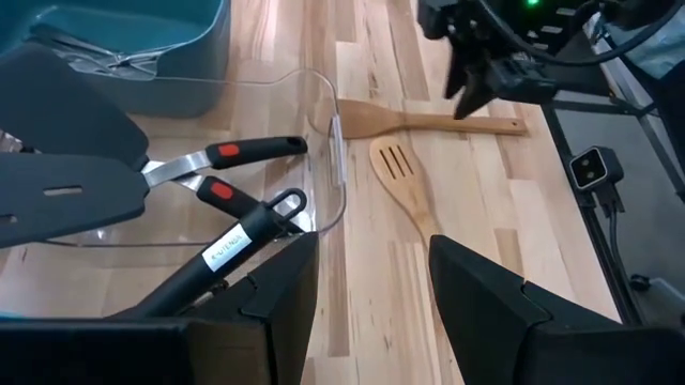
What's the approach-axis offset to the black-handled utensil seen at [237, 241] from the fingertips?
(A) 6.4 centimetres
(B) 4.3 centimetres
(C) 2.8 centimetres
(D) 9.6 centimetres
A
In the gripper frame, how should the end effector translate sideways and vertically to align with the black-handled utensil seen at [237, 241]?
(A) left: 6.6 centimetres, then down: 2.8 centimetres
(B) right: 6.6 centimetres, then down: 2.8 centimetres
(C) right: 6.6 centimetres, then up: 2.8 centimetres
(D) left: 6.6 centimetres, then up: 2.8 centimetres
A
